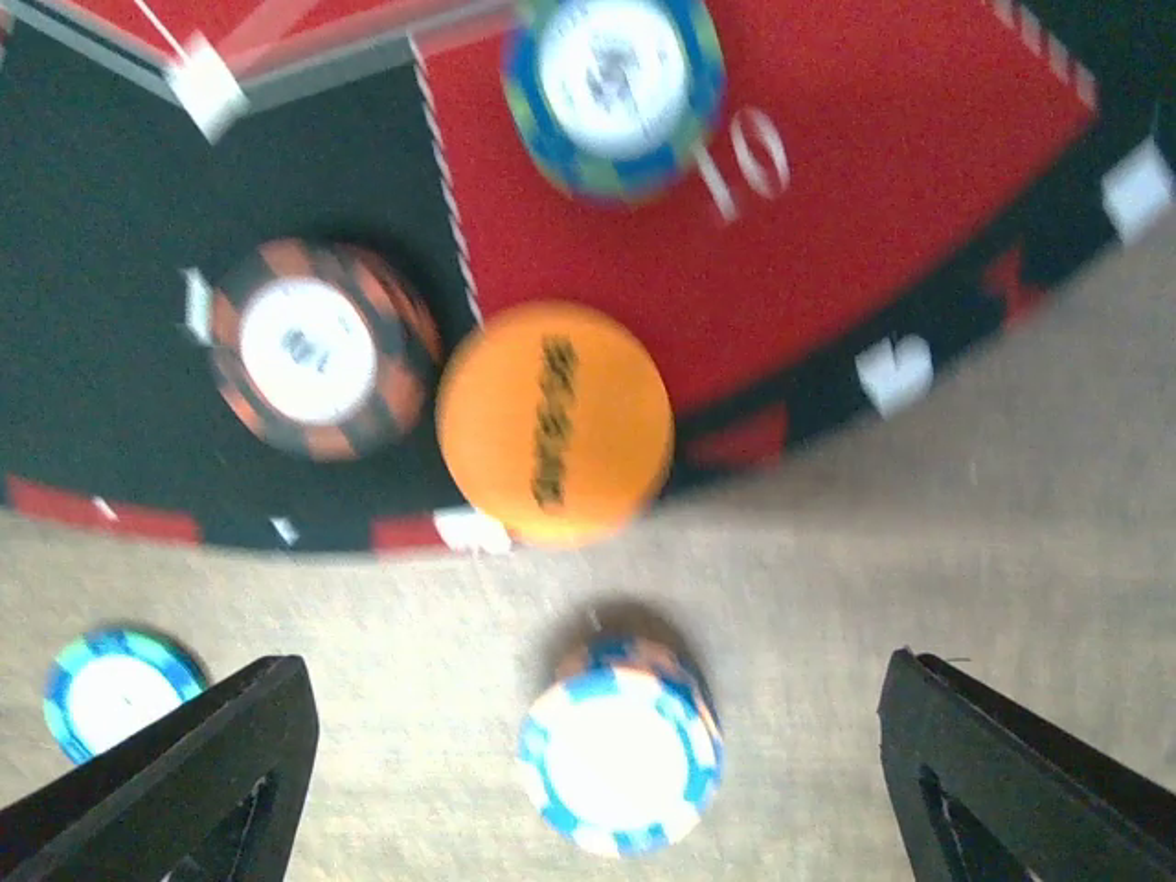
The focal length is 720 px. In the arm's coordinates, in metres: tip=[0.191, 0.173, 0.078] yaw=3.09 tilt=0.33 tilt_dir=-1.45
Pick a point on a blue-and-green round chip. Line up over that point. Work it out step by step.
Blue-and-green round chip: at (614, 83)
Where the gripper would land: (613, 560)
Offset right in the picture ≈ 0.001 m
Offset up in the picture ≈ 0.095 m
Picture right, in the arm's axes = (cos(yaw), sin(yaw)) = (cos(3.09), sin(3.09)) = (-0.999, 0.052)
Picture up, in the arm's axes = (-sin(yaw), cos(yaw)) = (-0.052, -0.999)
Move = offset right × picture right + offset up × picture up = 0.001 × (-0.999, 0.052) + 0.095 × (-0.052, -0.999) = (-0.006, -0.095) m
Target = tip + move = (0.191, 0.173) + (-0.006, -0.095) = (0.185, 0.078) m
Length of the move = √((-0.006)² + (-0.095)²) = 0.095 m
Lined up already (within 0.02 m)? 0.095 ≥ 0.02, so no
